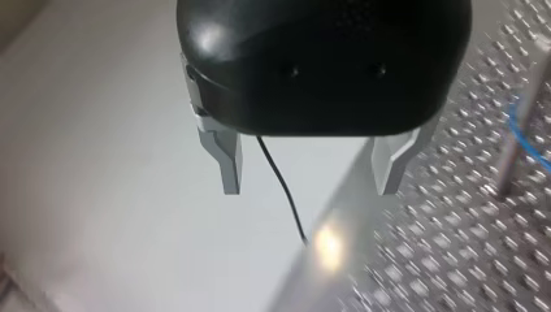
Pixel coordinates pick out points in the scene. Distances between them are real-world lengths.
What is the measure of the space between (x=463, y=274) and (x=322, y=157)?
0.15m

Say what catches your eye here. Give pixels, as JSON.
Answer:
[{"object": "thin black wire", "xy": [286, 189]}]

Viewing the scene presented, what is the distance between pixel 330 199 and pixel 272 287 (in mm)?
92

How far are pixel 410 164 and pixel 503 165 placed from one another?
75 mm

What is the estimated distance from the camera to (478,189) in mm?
315

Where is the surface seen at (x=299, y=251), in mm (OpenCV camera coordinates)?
(17, 73, 346)

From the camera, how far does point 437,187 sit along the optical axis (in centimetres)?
32.5

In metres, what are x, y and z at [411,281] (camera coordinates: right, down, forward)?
(0.099, 0.086, 0.299)

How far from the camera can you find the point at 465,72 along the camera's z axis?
364 mm

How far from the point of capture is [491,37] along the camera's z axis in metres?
0.37

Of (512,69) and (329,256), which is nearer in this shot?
(329,256)

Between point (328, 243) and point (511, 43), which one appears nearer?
point (328, 243)

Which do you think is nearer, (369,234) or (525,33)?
(369,234)

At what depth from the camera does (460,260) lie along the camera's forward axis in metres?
0.30

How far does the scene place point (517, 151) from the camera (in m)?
0.26

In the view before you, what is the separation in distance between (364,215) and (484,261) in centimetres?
9.4

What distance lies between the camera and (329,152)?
0.37 m

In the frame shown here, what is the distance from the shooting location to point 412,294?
0.968ft
